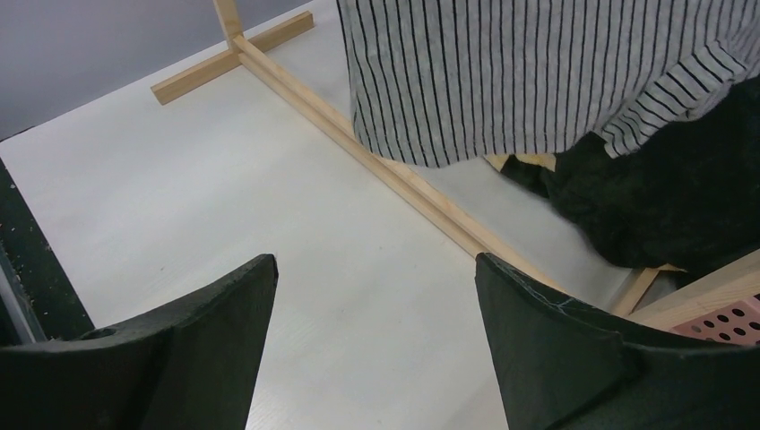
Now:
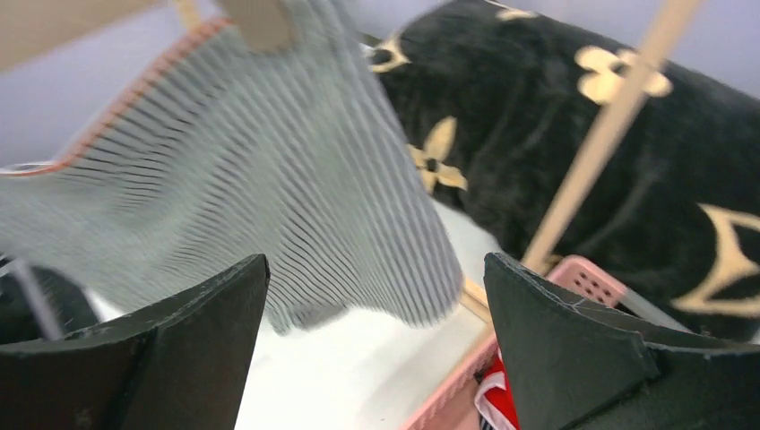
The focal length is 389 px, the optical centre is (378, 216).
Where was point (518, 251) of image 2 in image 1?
[620, 254]
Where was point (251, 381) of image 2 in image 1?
[282, 408]
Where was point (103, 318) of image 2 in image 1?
[89, 313]
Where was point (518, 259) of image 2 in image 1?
[617, 264]
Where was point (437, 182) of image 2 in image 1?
[512, 157]
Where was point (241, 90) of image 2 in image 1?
out of view
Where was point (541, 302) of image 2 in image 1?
on the gripper
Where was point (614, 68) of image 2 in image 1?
out of view
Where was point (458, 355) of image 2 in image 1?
hidden
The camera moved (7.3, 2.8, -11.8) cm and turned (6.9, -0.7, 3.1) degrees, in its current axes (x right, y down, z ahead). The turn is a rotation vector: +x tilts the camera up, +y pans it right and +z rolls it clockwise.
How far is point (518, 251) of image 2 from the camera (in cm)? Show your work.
Match in image 1: (620, 254)
Lens distortion: small
With the camera's turn undone = (620, 254) rotated by (-6.9, 0.7, -3.1) degrees = (634, 289)
Disparity in x = 634 − 518 = 116 px
Pixels from centre = 634 − 378 = 256 px
Depth = (focal length × move right − pixels from centre × move ahead) / disparity = (389 × 7.3 − 256 × (-11.8)) / 116 = (2839.7 − (-3020.8)) / 116 = 5860.5 / 116 = 50.5 cm
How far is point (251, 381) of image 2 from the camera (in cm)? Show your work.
Match in image 1: (282, 408)
Lens distortion: small
With the camera's turn undone = (282, 408) rotated by (-6.9, 0.7, -3.1) degrees = (293, 475)
Disparity in y = 475 − 381 = 94 px
Pixels from centre = 475 − 216 = 259 px
Depth = (focal length × move down − pixels from centre × move ahead) / disparity = (389 × 2.8 − 259 × (-11.8)) / 94 = (1089.2 − (-3056.2)) / 94 = 4145.4 / 94 = 44.1 cm
